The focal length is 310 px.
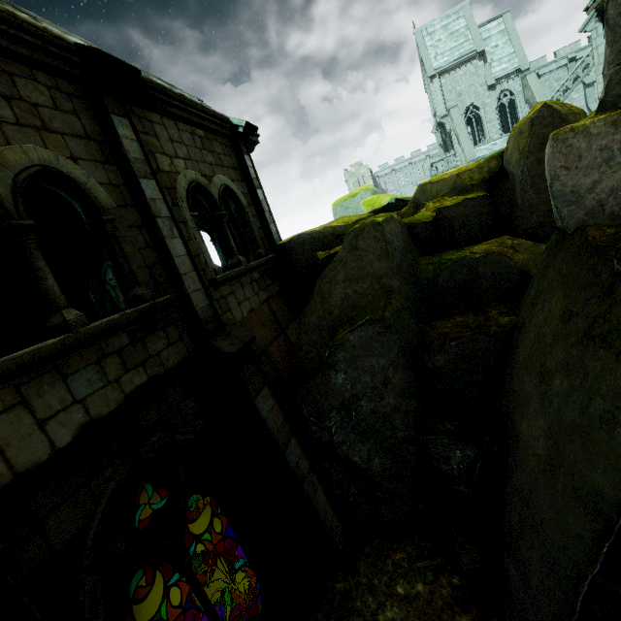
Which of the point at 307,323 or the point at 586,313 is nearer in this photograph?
the point at 586,313

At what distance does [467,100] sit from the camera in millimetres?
33188

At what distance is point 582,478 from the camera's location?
9.95 ft

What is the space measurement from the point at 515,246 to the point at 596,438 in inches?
165

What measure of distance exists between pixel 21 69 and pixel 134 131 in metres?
1.30

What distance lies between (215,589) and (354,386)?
5.47 m

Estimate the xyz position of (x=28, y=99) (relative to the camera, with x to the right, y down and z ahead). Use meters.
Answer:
(-3.19, -2.39, 3.51)

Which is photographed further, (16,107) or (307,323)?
(307,323)

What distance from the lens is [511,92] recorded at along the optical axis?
32.0m

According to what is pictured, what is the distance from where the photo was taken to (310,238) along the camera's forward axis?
25.9ft

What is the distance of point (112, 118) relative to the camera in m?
4.30

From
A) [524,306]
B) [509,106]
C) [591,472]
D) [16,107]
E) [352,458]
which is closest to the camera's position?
[591,472]

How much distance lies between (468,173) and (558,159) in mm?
3963

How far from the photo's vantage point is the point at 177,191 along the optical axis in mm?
5438

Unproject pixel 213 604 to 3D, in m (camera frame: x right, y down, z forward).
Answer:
(-2.01, 6.10, 6.46)

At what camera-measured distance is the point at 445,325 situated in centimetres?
571

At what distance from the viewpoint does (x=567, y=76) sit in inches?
1289

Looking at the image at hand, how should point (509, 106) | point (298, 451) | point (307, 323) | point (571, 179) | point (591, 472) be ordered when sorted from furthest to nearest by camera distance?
1. point (509, 106)
2. point (307, 323)
3. point (298, 451)
4. point (571, 179)
5. point (591, 472)

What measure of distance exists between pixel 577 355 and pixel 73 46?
709 cm

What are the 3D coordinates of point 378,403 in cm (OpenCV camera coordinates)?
(130, 176, 590)

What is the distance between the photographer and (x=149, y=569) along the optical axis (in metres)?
7.83

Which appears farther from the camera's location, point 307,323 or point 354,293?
point 307,323

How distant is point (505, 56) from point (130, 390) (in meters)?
44.5
